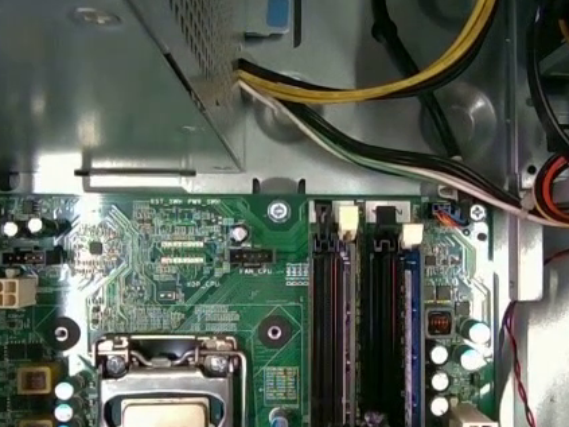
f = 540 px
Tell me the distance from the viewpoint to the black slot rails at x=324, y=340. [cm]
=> Approximately 18.7 cm.
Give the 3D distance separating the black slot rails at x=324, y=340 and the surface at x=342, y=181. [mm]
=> Approximately 60 mm.
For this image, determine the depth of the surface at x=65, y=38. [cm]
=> Approximately 7.4 cm.
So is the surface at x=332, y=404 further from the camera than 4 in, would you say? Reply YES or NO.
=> YES.
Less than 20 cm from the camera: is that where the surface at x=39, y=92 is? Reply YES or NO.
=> YES.
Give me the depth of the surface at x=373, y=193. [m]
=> Approximately 0.202 m.
